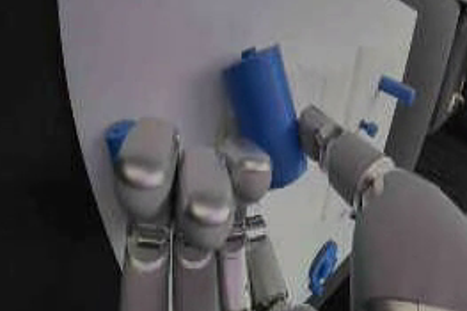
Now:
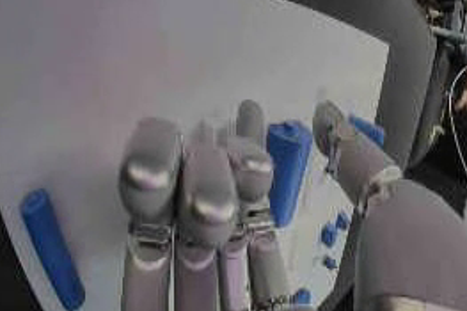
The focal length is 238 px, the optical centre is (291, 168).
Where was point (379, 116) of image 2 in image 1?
[406, 77]
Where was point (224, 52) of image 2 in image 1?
[269, 7]
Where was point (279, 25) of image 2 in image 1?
out of view
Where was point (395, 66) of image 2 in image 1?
[422, 32]
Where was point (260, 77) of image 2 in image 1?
[299, 32]
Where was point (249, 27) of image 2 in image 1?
out of view
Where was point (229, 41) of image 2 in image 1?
out of view
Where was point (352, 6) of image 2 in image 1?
out of view
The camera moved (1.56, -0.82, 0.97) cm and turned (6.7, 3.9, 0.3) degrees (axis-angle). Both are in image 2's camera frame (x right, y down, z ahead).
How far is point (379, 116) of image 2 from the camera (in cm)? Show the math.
In image 1: (406, 77)
Lens distortion: too large to triangulate
Depth by eye: about 35.7 cm
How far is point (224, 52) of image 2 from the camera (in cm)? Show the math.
In image 1: (269, 7)
Lens distortion: too large to triangulate
Depth by eye: about 12.9 cm
